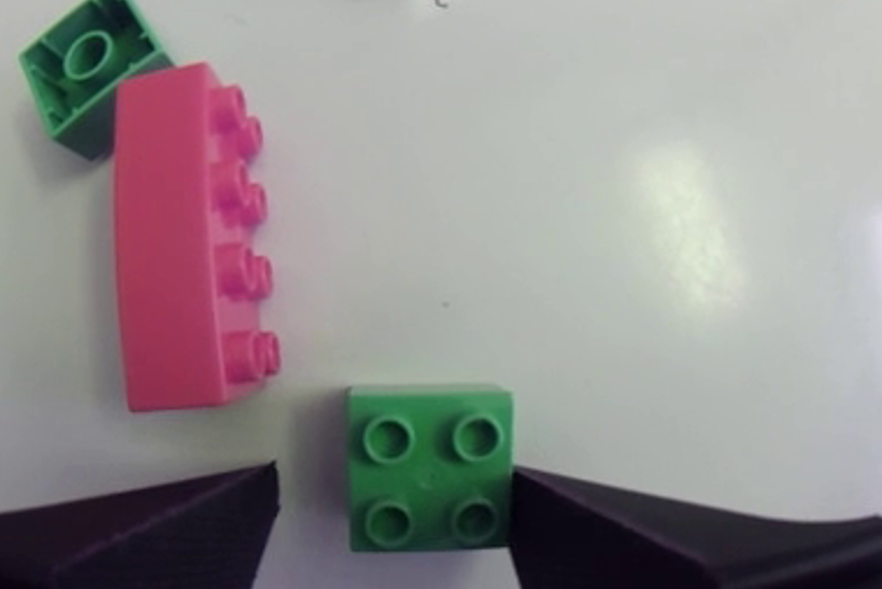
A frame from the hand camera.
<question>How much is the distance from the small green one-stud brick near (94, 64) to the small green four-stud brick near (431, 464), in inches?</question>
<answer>roughly 4.8 inches</answer>
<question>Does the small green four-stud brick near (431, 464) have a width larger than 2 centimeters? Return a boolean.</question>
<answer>true</answer>
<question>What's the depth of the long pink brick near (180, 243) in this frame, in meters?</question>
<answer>It's about 0.084 meters away.</answer>
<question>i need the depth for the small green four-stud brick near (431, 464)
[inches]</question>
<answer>The depth is 4.2 inches.</answer>
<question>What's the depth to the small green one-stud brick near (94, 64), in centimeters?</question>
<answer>Looks like 10.2 centimeters.</answer>
